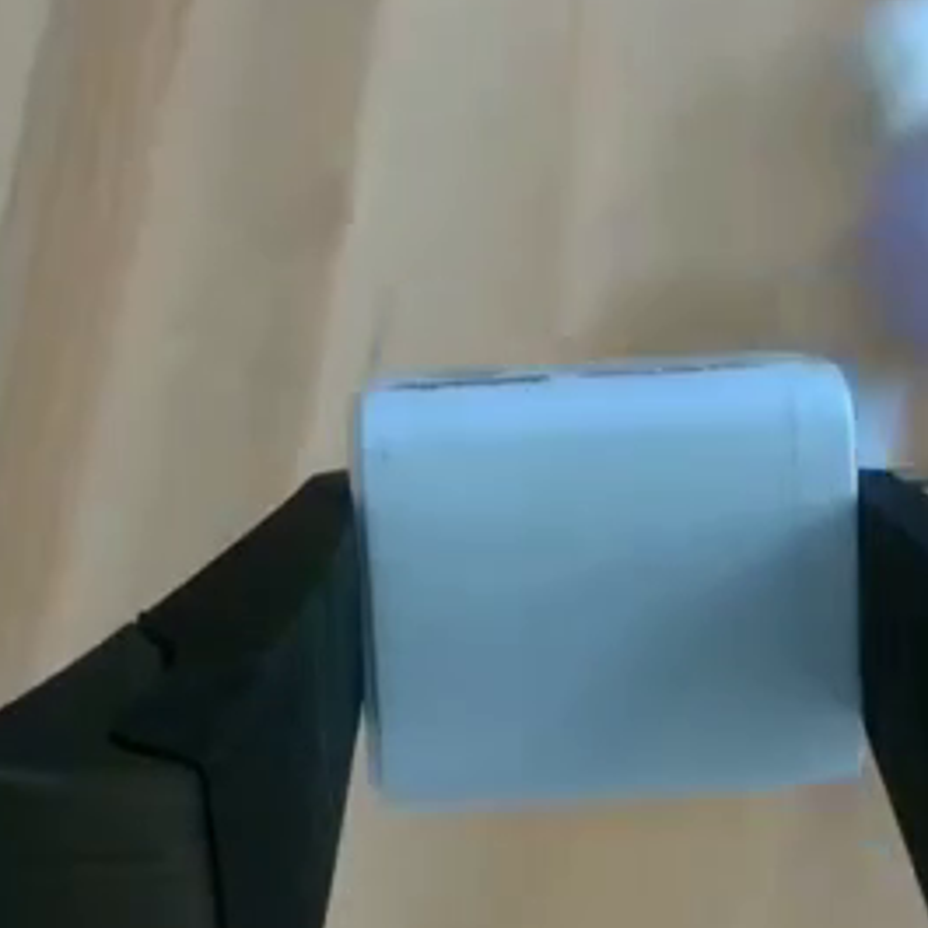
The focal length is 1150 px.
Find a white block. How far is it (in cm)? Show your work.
Position in the image: (604, 506)
Opposite edges: (599, 369), (625, 792)
Size in pixels = √((625 − 599)² + (792 − 369)²) = 424 px
True size ≈ 3.8 cm
Depth = focal length × true size / size in pixels = 1150 × 3.8 / 424 = 10.3 cm
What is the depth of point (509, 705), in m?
0.10
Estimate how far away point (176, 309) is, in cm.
24.3
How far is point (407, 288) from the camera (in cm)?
24.3
